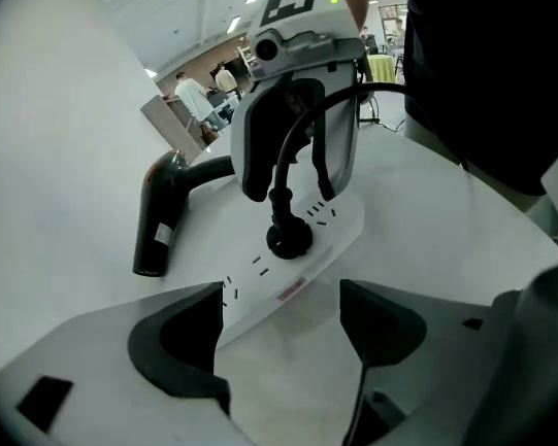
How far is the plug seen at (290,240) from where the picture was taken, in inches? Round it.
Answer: about 4 inches
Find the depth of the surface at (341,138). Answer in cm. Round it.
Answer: about 7 centimetres
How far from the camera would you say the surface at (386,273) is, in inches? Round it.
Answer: about 4 inches
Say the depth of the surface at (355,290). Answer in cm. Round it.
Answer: about 7 centimetres
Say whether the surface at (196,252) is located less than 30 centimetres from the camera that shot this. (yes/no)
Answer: yes
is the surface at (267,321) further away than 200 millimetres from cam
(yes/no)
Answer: no
